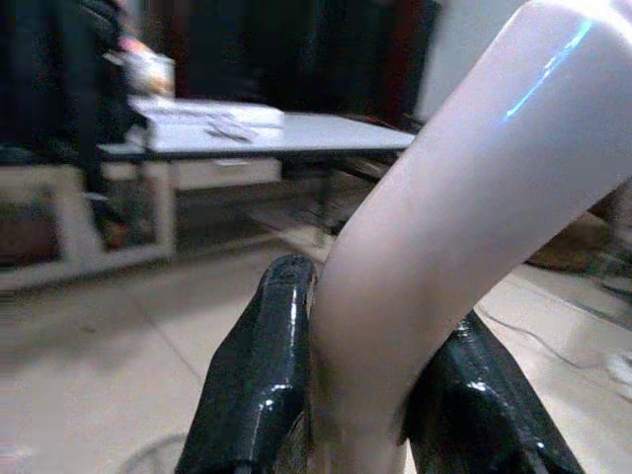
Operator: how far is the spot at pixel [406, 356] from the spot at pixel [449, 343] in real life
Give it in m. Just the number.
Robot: 0.007
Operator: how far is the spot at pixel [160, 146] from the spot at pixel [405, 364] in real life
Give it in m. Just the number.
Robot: 0.944
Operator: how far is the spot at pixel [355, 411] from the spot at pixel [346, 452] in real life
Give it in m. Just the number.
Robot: 0.013
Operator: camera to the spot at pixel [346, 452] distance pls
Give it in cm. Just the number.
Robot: 7.5
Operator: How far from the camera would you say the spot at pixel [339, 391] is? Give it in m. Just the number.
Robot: 0.068
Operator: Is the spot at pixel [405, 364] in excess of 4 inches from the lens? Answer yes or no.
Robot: No
